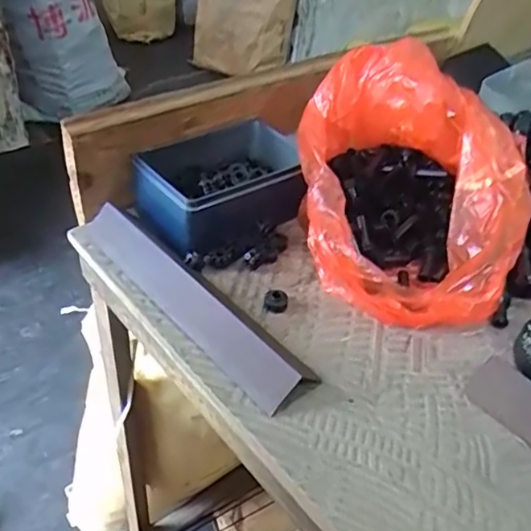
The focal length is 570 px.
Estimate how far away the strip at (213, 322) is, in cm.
44.4
